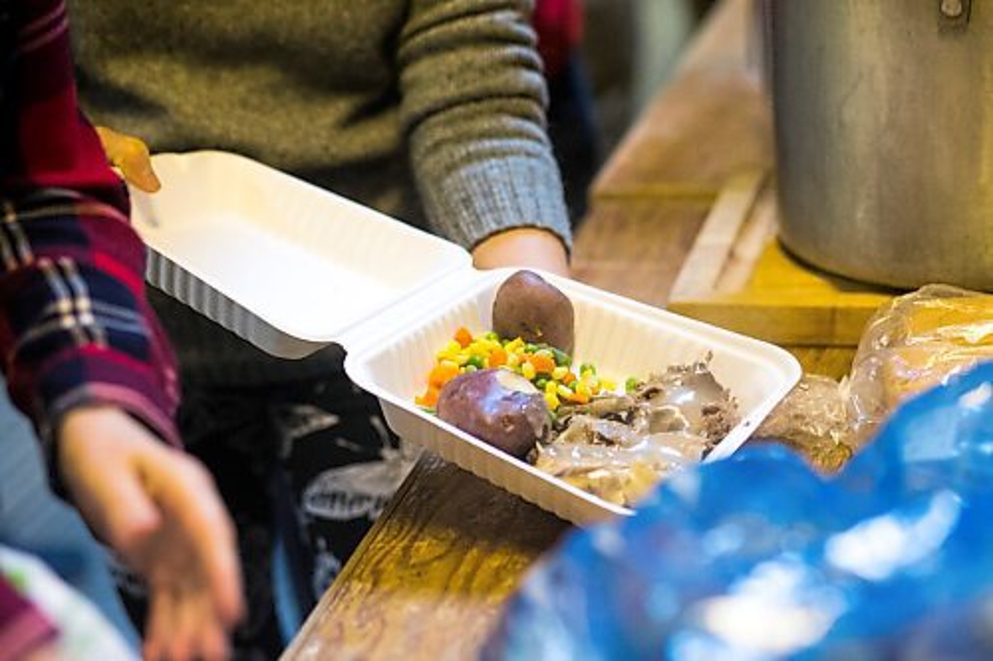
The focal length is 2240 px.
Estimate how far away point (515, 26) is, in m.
1.456
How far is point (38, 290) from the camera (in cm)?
105.5
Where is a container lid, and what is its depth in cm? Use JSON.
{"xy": [279, 251], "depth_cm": 142.0}
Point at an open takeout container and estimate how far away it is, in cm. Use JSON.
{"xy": [402, 306], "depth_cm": 129.8}
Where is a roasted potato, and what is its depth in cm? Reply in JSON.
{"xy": [497, 409], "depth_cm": 118.6}
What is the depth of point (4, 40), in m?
1.093
